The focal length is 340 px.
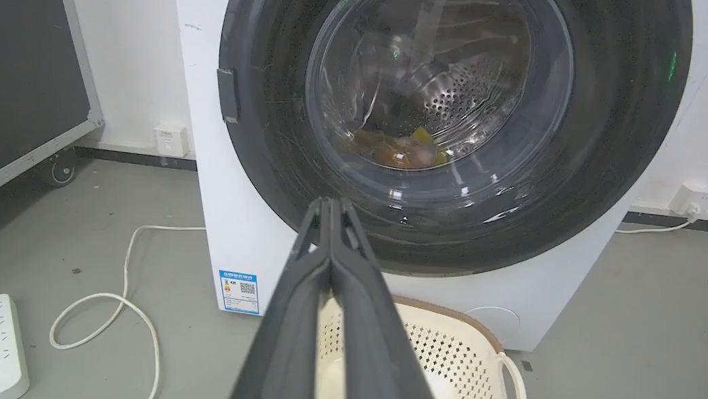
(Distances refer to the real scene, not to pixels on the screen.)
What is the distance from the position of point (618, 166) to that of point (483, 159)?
0.491 ft

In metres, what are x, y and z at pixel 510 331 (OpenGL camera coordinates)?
(0.281, -0.240, -0.625)

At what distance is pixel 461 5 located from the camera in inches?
14.52

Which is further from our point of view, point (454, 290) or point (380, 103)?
point (454, 290)

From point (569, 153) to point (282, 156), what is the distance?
0.344 meters

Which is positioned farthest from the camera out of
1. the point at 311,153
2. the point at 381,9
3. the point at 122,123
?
the point at 122,123

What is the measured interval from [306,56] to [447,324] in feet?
1.534

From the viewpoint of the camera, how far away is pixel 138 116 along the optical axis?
1027 mm

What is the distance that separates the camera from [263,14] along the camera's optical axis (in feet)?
1.112

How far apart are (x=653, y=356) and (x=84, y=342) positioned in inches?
44.71

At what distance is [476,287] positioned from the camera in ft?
1.857

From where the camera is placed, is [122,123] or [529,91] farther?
[122,123]

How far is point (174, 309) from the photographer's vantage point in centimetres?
67.3

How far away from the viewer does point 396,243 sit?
0.477 meters

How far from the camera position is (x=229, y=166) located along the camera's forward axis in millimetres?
467

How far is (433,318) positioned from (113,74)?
3.644 feet

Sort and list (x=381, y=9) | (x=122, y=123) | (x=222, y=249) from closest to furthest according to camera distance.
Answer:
(x=381, y=9) < (x=222, y=249) < (x=122, y=123)

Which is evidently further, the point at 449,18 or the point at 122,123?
the point at 122,123

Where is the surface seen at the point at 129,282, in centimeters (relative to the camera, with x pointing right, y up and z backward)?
(-50.0, -18.5, -71.6)

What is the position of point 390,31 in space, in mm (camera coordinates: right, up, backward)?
(44, 202, -395)

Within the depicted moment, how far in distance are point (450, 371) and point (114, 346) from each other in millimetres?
611

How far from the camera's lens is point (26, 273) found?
27.63 inches

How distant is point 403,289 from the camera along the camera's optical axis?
579 millimetres
